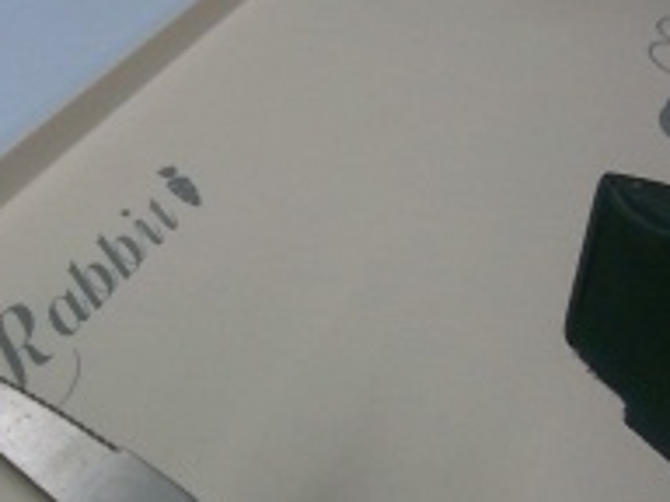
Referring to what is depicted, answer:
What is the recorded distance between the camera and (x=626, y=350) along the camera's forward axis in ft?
0.296

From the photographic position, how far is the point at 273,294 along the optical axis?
221mm

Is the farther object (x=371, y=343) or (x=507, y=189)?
(x=507, y=189)

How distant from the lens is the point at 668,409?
0.087m

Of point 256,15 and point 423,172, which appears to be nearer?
point 423,172

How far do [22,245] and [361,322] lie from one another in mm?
102

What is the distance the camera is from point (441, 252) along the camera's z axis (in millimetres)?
244

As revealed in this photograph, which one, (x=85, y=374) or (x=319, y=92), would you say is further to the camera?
(x=319, y=92)

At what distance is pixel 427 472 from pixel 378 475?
1.2 cm

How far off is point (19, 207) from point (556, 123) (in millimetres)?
196

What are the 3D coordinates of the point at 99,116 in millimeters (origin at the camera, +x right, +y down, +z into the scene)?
(-82, -47, 255)

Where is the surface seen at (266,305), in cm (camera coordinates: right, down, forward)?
(-2.0, 1.5, 21.8)

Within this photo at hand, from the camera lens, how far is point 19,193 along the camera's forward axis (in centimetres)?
22.7

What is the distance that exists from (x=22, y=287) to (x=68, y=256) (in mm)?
17

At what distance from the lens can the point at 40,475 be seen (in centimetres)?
17.1

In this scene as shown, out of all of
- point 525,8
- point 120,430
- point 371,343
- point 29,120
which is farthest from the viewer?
point 525,8

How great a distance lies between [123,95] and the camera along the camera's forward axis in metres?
0.264

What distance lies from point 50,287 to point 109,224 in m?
0.029

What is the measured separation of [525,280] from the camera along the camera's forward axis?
0.242 metres

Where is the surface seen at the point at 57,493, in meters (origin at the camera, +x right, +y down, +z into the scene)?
(-0.064, 0.057, 0.169)

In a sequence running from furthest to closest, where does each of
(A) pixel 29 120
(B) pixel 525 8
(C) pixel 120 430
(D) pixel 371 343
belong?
(B) pixel 525 8
(A) pixel 29 120
(D) pixel 371 343
(C) pixel 120 430

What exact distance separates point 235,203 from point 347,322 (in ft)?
0.179

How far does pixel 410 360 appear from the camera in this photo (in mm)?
214
